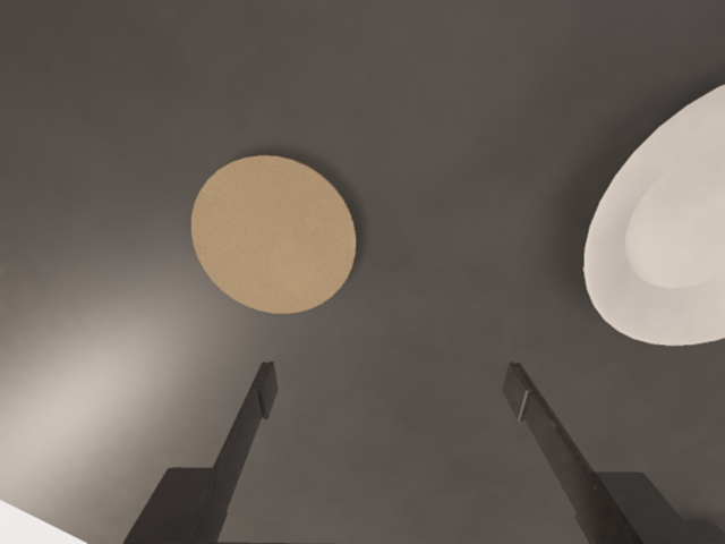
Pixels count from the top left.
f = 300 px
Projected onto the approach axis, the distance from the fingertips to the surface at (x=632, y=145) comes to 6.8 cm.
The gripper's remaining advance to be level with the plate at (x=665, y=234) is 6.3 cm.
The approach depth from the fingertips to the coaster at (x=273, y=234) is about 6.1 cm.
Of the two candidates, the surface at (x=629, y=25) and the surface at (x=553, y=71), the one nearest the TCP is the surface at (x=553, y=71).
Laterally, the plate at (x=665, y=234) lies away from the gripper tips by 15.9 cm to the right.
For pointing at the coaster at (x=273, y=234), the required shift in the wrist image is up.
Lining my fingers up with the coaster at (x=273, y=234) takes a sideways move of 6.4 cm to the left.
